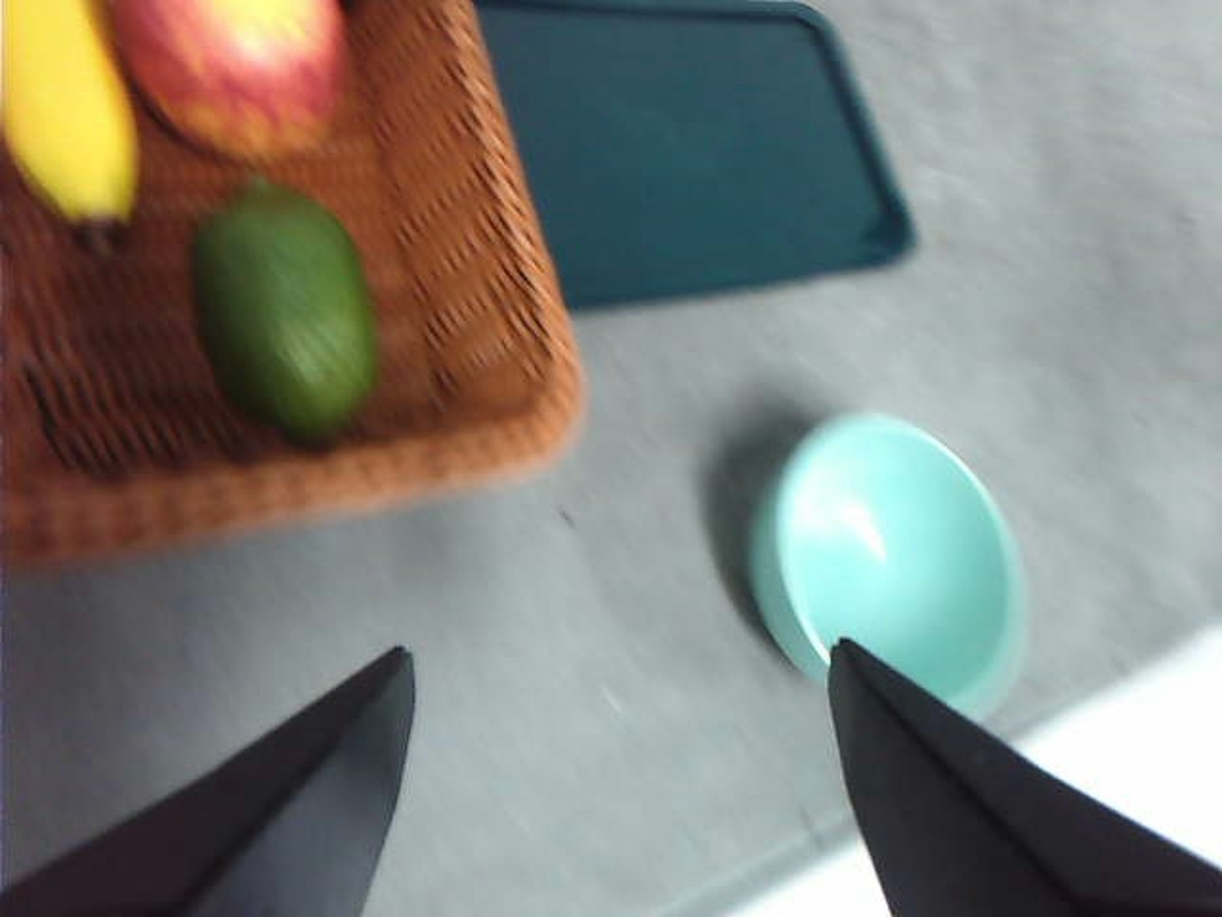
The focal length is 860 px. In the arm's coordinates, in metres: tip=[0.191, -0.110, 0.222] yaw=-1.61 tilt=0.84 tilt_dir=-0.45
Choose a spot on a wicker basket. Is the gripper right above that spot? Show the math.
Wicker basket: pixel (501, 289)
Where the gripper would land: (386, 760)
Gap right in the image: about 0.015 m
Gap up in the image: about 0.158 m
Image right, in the arm's axes = (cos(yaw), sin(yaw)) = (cos(-1.61), sin(-1.61)) = (-0.039, -0.999)
Image up, in the arm's axes = (-sin(yaw), cos(yaw)) = (0.999, -0.039)
Move = gap right * image right + gap up * image up = 0.015 * (-0.039, -0.999) + 0.158 * (0.999, -0.039) = (0.157, -0.021) m
New position = tip + move = (0.191, -0.110) + (0.157, -0.021) = (0.348, -0.131) m
Length of the move = sqrt(0.157^2 + (-0.021)^2) = 0.158 m
Lined up (within 0.02 m)? 0.158 >= 0.02, so no
